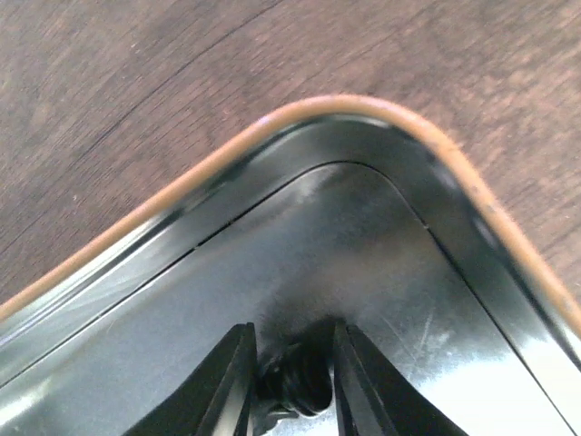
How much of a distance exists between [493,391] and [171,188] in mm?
110

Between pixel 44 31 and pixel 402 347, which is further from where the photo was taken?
pixel 44 31

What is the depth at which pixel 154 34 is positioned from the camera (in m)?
0.114

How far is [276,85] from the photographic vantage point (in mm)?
107

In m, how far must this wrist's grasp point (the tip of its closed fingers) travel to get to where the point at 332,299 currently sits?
0.017

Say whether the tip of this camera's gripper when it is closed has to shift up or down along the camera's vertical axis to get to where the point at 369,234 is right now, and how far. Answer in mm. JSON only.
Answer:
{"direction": "up", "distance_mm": 30}

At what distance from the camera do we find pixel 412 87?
10.1 centimetres

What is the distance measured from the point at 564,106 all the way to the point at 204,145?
10.3 centimetres

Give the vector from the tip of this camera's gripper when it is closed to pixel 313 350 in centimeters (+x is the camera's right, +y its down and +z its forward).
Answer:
(0.5, 0.3, 0.5)

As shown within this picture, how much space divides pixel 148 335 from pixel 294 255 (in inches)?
2.13

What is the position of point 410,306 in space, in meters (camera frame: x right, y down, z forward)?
(0.033, 0.024, 0.096)

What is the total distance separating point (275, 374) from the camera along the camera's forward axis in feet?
0.319

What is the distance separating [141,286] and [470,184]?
0.104 metres

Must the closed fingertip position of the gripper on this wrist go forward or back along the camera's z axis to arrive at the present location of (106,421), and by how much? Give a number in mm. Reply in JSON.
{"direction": "forward", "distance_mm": 18}

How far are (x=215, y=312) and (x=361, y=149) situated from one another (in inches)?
2.58

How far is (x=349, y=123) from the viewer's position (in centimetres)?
10.2

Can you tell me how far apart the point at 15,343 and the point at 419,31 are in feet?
0.537

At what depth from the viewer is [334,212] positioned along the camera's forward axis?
0.331 feet

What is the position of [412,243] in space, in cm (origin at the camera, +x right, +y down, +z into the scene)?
(3.4, 0.7, 9.7)

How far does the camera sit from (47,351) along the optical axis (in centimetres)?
11.7

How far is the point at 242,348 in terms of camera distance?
0.279 ft

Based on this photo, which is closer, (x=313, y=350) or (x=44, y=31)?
(x=313, y=350)

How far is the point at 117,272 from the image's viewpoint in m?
0.114

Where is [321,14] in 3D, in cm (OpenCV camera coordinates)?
(1.0, -6.1, 10.6)
